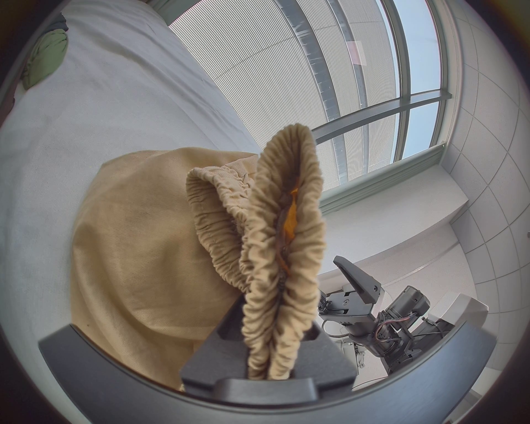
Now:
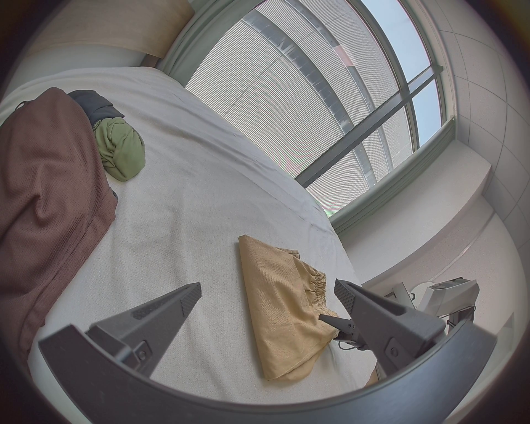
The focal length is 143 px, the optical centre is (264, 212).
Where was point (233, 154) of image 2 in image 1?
[183, 90]
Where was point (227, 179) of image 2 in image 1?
[152, 106]
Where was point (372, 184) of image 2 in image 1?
[343, 181]
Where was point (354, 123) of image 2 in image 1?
[341, 116]
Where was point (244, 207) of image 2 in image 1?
[157, 142]
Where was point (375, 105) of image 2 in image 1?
[369, 105]
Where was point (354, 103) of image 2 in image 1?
[348, 93]
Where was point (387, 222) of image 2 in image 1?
[349, 222]
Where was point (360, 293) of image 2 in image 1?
on the gripper
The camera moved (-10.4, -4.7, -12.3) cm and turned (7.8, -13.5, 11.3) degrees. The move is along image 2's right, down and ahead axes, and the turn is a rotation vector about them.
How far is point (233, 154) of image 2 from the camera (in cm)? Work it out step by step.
In image 1: (183, 90)
Lens distortion: too large to triangulate
Depth by eye ≈ 55.0 cm
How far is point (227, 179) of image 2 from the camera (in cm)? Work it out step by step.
In image 1: (152, 106)
Lens distortion: too large to triangulate
Depth by eye ≈ 40.7 cm
